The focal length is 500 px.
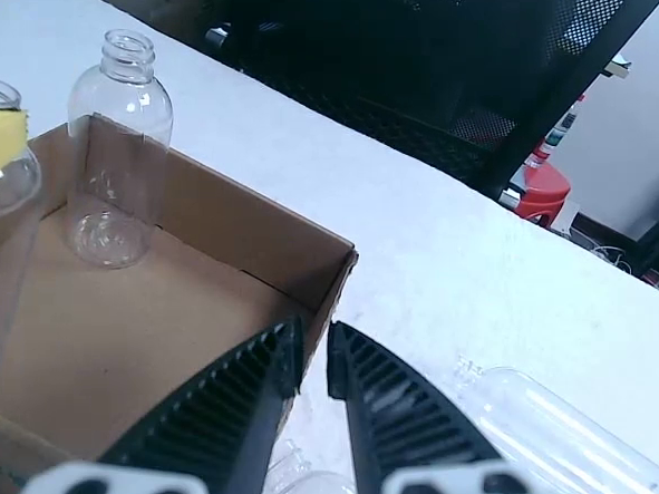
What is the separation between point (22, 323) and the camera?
218mm

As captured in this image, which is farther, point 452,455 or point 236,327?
point 236,327

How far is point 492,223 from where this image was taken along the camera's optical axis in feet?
1.403

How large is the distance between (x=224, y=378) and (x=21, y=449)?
8.3 cm

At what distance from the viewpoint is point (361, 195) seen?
15.39 inches

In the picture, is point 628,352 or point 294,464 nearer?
point 294,464

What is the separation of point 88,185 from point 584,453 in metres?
0.289

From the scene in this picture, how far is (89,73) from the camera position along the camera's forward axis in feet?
0.654

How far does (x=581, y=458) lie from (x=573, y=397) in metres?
0.042

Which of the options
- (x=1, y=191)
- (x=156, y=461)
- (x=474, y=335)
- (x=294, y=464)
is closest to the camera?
(x=156, y=461)

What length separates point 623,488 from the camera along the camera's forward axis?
272 mm

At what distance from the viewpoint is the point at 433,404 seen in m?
0.093

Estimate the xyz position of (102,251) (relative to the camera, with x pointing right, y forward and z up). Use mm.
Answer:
(-112, 248, -2)

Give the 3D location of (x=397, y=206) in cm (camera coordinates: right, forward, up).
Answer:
(5.3, 39.7, 3.1)

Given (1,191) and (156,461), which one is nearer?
(156,461)

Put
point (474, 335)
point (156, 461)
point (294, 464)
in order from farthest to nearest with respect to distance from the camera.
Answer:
point (474, 335) > point (294, 464) > point (156, 461)

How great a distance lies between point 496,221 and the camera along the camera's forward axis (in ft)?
1.423

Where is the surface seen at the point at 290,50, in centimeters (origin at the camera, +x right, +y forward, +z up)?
(-4.5, 58.8, 22.8)

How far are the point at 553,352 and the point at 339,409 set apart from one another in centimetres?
16.6

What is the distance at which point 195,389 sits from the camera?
0.320ft

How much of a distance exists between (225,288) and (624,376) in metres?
0.269

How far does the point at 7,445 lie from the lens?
0.469 ft

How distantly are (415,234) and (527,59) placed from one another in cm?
25.5
